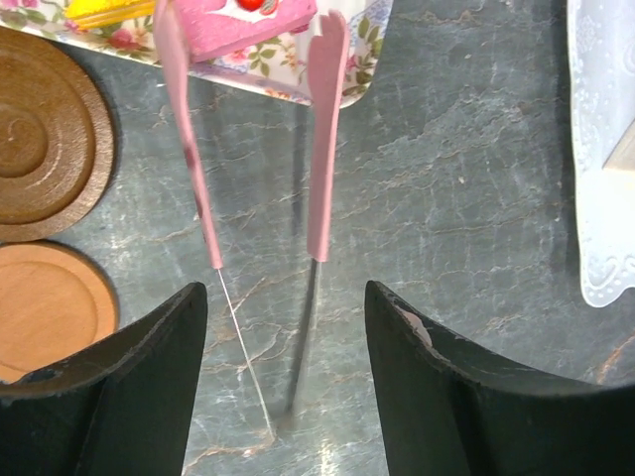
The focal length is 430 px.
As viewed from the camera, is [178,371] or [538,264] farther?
[538,264]

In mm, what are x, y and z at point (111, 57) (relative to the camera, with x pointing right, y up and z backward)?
(-110, 97, -221)

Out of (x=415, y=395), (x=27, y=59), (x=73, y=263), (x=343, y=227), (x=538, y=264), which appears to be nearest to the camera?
(x=415, y=395)

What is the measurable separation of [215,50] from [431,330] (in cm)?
17.4

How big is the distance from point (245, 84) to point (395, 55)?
9.3 centimetres

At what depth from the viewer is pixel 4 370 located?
0.781 ft

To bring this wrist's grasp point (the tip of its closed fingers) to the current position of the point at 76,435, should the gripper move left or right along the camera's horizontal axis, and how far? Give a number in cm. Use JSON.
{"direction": "left", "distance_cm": 2.1}

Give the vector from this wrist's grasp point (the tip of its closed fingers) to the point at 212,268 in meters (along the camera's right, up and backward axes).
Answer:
(-0.052, 0.001, -0.110)

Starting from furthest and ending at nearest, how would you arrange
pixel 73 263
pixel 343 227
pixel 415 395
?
pixel 343 227, pixel 73 263, pixel 415 395

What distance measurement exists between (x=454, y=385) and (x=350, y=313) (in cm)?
21.7

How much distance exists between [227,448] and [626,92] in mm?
355

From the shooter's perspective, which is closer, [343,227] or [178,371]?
[178,371]

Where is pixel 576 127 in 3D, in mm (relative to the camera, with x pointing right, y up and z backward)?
(157, 67, -270)

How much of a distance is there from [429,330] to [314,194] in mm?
170

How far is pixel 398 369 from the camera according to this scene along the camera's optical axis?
0.105 metres

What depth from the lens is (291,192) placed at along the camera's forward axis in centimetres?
25.9

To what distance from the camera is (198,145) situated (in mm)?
241

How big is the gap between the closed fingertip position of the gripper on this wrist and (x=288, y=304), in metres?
0.129

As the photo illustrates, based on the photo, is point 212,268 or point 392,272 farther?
point 392,272

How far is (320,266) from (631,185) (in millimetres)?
221

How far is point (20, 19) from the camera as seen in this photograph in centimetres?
20.0

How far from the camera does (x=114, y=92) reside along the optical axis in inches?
8.88

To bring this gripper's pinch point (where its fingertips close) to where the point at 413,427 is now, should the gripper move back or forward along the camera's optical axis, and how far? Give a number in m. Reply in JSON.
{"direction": "back", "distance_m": 0.055}

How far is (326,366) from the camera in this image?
29.2cm

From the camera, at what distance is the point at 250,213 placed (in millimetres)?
257

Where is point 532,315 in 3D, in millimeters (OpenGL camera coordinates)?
(155, -56, -319)

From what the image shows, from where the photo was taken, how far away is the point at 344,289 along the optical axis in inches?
11.09
